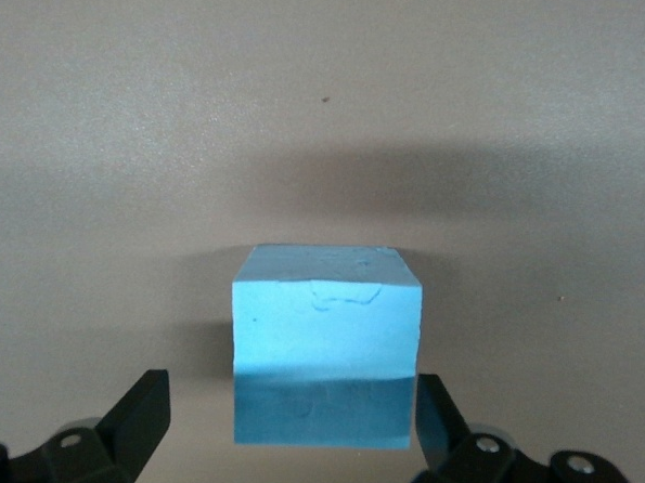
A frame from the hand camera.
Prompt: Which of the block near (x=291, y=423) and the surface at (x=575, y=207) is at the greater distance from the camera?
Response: The surface at (x=575, y=207)

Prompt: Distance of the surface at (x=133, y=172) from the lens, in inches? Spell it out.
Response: Seven inches

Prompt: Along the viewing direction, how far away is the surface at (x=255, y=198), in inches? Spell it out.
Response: Seven inches

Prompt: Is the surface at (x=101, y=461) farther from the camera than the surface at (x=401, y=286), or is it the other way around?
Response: The surface at (x=401, y=286)

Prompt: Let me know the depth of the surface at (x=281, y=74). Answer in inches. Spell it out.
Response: Seven inches

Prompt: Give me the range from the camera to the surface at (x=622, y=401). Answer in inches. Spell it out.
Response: Eight inches

